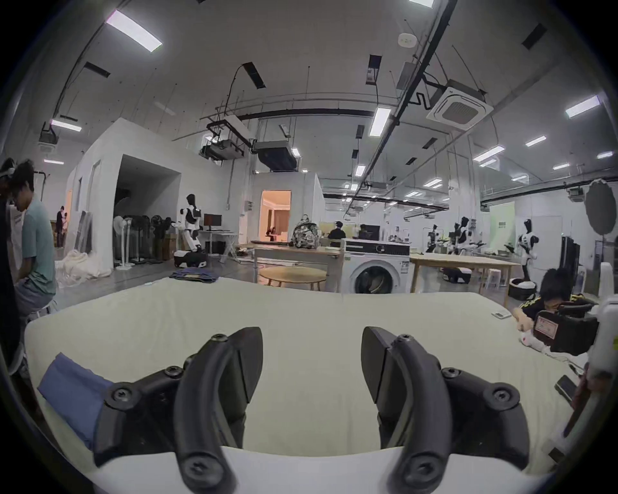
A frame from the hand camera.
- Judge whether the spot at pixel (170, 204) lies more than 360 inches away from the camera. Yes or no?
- No
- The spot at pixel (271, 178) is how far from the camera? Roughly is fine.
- It's roughly 638 centimetres from the lens.
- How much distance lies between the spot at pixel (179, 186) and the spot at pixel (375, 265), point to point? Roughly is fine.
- Straight line: 498 centimetres.
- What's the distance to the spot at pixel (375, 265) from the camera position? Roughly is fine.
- Looks like 144 centimetres.
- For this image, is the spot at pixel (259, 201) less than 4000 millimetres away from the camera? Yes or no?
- No
